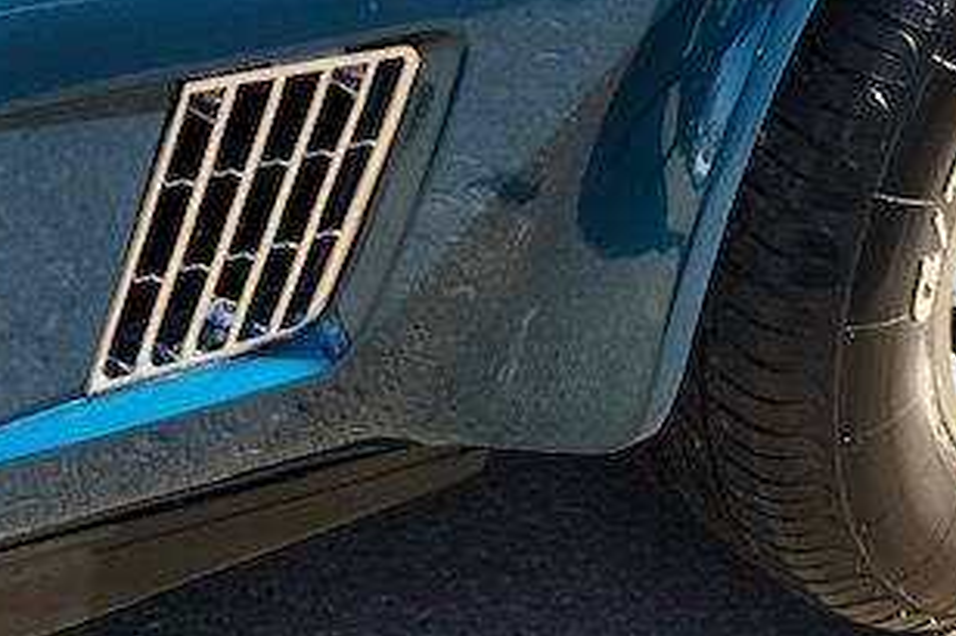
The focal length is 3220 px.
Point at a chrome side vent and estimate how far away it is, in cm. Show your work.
Pixel: (252, 209)
Endpoints: (107, 389), (398, 44)
Size in the image = √((398 - 107)² + (389 - 44)²) = 451 px
True size ≈ 22.2 cm
Depth = focal length × true size / size in the image = 3220 × 22.2 / 451 = 158.5 cm
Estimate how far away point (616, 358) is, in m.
1.724
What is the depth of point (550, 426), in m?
1.743
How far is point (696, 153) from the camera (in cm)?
167.5
